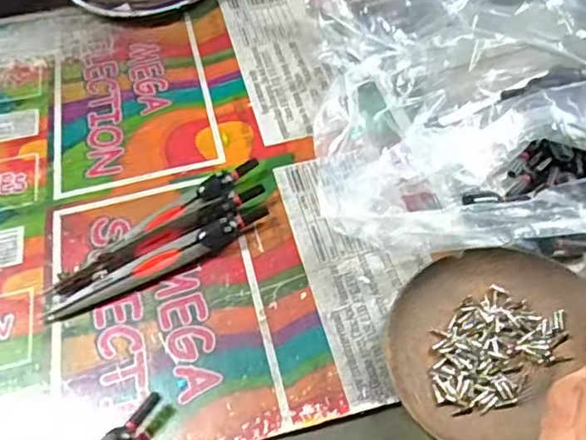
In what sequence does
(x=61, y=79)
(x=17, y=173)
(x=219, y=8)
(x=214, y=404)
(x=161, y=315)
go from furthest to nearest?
1. (x=219, y=8)
2. (x=61, y=79)
3. (x=17, y=173)
4. (x=161, y=315)
5. (x=214, y=404)

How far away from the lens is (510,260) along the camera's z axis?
0.31 metres

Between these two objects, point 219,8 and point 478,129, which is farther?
point 219,8

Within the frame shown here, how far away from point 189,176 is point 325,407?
183 millimetres

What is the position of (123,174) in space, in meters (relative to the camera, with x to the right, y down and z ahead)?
(-0.109, -0.029, 0.410)

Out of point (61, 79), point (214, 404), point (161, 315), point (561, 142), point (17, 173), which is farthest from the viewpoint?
point (61, 79)

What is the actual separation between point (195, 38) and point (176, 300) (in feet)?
0.85

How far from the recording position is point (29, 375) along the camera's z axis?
315 millimetres

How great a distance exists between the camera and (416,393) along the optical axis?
0.27 m

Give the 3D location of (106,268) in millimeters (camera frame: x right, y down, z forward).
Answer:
(-101, 27, 347)

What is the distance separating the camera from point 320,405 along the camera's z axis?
0.28 metres

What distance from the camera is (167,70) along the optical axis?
18.93 inches

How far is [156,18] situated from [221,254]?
264mm

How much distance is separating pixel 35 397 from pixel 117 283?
0.07m

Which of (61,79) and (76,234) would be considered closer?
(76,234)

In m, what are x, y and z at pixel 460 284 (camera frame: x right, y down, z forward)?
(0.089, 0.034, 0.312)

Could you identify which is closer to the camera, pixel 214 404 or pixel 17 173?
pixel 214 404

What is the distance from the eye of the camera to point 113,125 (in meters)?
0.44

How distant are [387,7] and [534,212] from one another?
22.4cm

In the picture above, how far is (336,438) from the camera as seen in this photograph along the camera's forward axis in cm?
27.6

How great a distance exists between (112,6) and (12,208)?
21.1cm

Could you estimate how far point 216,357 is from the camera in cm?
31.1

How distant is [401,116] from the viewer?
422 millimetres
